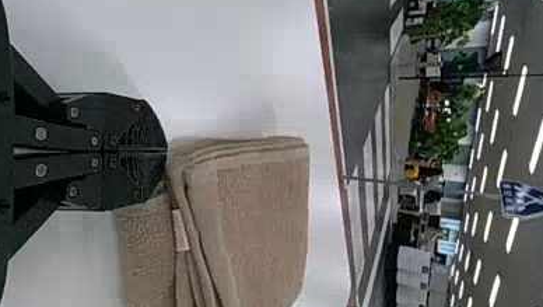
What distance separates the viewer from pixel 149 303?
0.745ft

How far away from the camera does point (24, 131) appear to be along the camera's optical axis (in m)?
0.119

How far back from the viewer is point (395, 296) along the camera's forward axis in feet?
23.455

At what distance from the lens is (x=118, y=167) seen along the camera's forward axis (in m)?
0.159

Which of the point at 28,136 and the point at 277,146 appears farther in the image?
the point at 277,146

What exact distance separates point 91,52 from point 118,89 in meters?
0.028

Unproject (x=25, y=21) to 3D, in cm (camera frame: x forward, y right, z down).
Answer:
(16.6, -13.8, -7.4)

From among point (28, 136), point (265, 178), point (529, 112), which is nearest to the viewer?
point (28, 136)

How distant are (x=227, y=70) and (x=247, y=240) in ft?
0.540

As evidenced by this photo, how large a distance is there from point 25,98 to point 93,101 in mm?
27

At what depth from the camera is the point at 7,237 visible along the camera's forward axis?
11.1cm

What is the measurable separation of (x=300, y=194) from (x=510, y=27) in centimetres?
879.5

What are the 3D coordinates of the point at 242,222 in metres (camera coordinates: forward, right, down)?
(0.282, -0.027, 0.064)

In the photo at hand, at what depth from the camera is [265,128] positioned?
1.154ft

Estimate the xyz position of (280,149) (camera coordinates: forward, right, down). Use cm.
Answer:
(31.4, 0.9, -0.4)

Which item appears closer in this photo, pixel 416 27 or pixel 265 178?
pixel 265 178

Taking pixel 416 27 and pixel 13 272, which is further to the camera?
pixel 416 27

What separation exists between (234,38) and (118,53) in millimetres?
120

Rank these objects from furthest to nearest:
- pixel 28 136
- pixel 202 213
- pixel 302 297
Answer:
pixel 302 297
pixel 202 213
pixel 28 136

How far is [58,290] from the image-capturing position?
19.8cm

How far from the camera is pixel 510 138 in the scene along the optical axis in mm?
6518

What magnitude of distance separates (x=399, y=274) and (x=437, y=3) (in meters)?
6.614

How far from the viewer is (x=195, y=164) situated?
0.228 m
